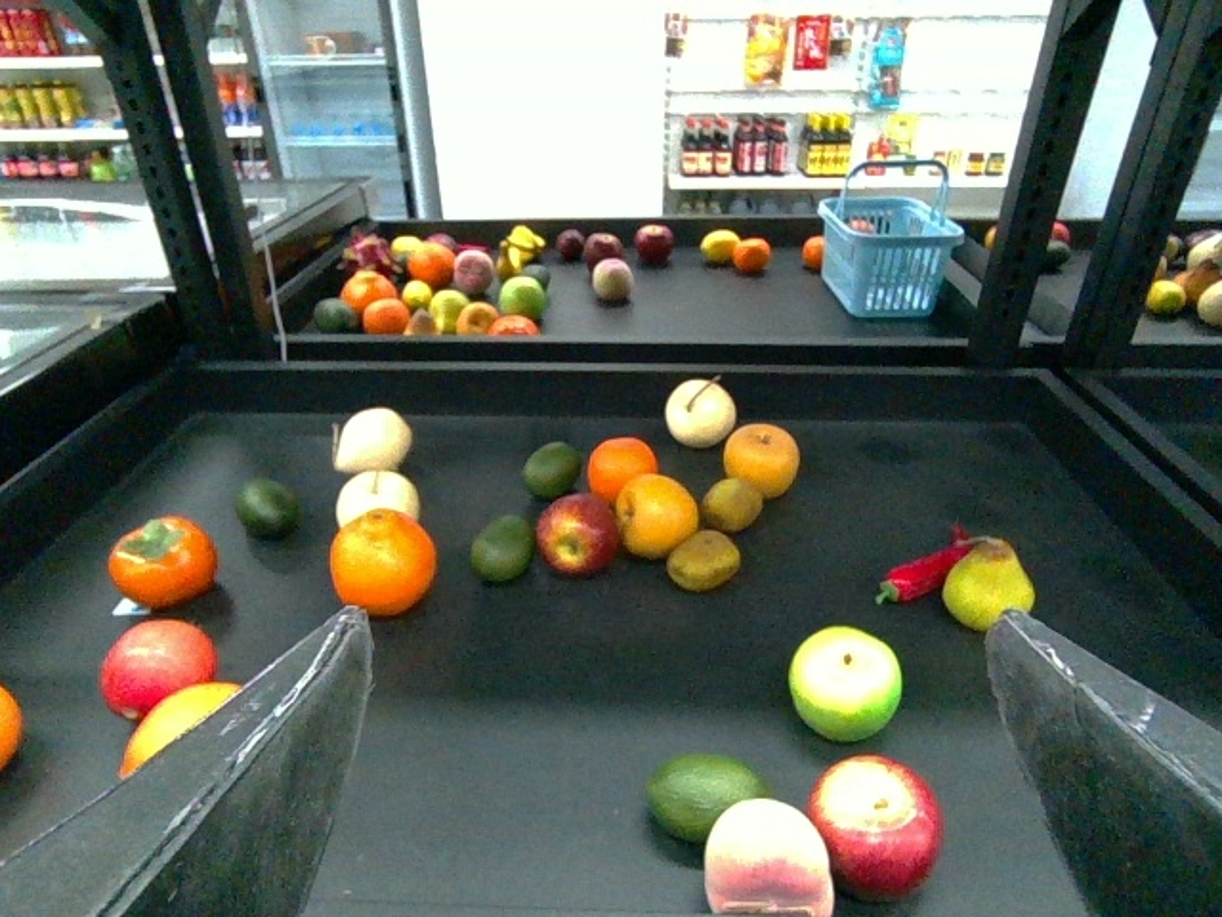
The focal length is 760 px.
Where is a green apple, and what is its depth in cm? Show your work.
Location: (844, 682)
Endpoints: (844, 625), (844, 742)
Size in pixels = 742 - 625 = 117 px
Real size ≈ 8.7 cm
Distance from the camera = focal length * real size / size in pixels = 760 * 8.7 / 117 = 56.5 cm
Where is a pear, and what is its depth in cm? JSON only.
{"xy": [988, 583], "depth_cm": 65.8}
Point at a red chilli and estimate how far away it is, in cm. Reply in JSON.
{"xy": [925, 566], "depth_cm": 72.5}
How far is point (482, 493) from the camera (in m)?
0.883
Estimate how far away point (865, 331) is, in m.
1.321
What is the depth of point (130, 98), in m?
0.879
